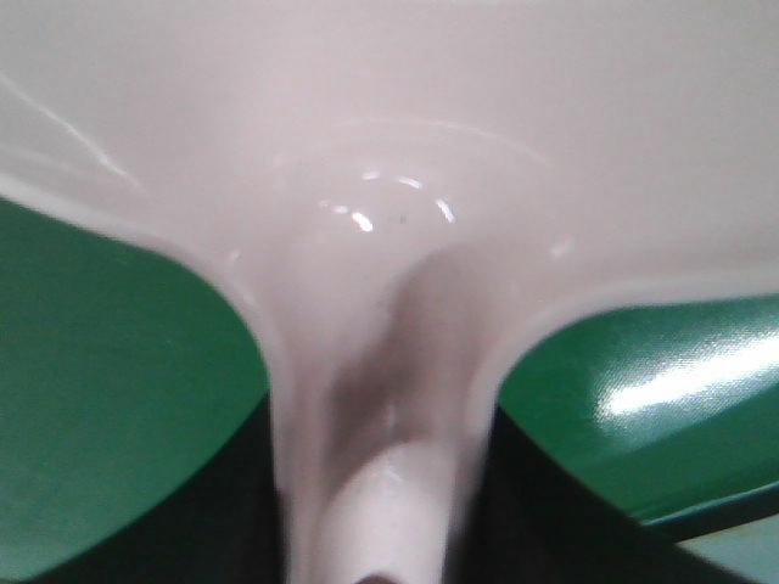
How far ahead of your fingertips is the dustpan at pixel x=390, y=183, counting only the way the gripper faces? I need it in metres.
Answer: about 0.015 m
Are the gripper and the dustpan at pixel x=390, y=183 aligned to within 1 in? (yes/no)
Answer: no
